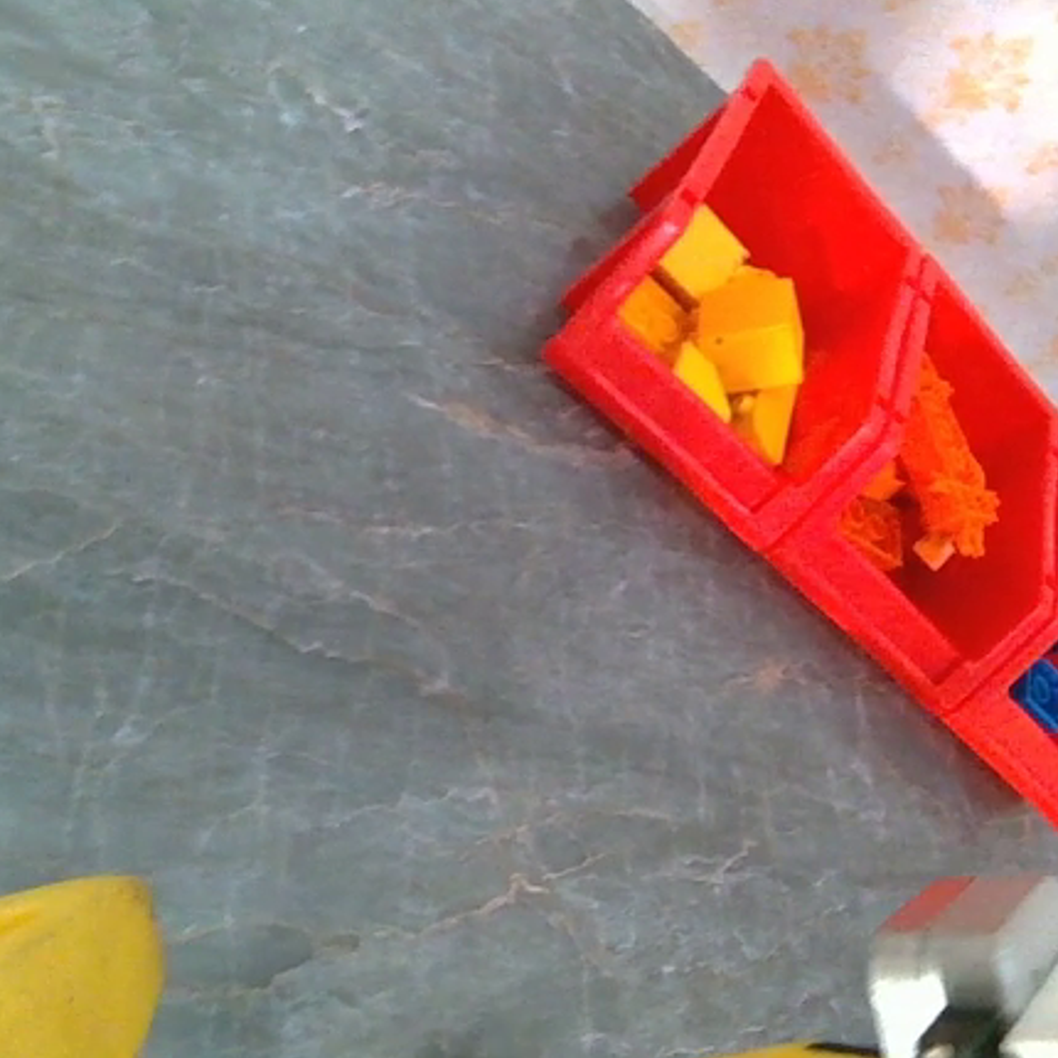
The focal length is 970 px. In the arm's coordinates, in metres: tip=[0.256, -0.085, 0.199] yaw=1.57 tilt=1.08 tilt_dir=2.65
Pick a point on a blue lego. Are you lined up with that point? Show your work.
Blue lego: pixel (1044, 690)
Where the gripper would land if lowered straight down: (98, 980)
Gap right in the image ≈ 0.382 m
Gap up in the image ≈ 0.134 m
Image right, in the arm's axes = (cos(yaw), sin(yaw)) = (cos(1.57), sin(1.57)) = (0.001, 1.000)
Image up, in the arm's axes = (-sin(yaw), cos(yaw)) = (-1.000, 0.001)
Move = gap right · image right + gap up · image up = 0.382 · (0.001, 1.000) + 0.134 · (-1.000, 0.001) = (-0.134, 0.382) m
Goal = tip + move = (0.256, -0.085) + (-0.134, 0.382) = (0.122, 0.297) m
Distance to move = √((-0.134)² + 0.382²) = 0.405 m
Lined up (within 0.02 m)? 0.405 ≥ 0.02, so no
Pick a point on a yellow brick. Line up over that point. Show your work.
Yellow brick: pixel (692, 365)
Where the gripper would land if lowered straight down: (98, 980)
Gap right in the image ≈ 0.166 m
Gap up in the image ≈ 0.231 m
Image right, in the arm's axes = (cos(yaw), sin(yaw)) = (cos(1.57), sin(1.57)) = (0.001, 1.000)
Image up, in the arm's axes = (-sin(yaw), cos(yaw)) = (-1.000, 0.001)
Move = gap right · image right + gap up · image up = 0.166 · (0.001, 1.000) + 0.231 · (-1.000, 0.001) = (-0.231, 0.166) m
Goal = tip + move = (0.256, -0.085) + (-0.231, 0.166) = (0.025, 0.081) m
Distance to move = √((-0.231)² + 0.166²) = 0.284 m
Lined up already (within 0.02 m)? 0.284 ≥ 0.02, so no
